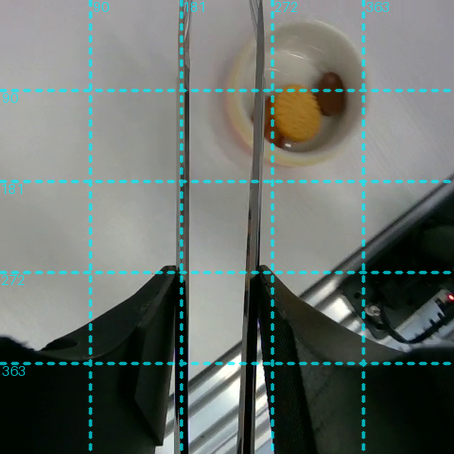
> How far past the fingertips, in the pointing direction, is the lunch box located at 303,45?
25 centimetres
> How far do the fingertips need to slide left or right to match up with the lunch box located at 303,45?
Right: 8 centimetres
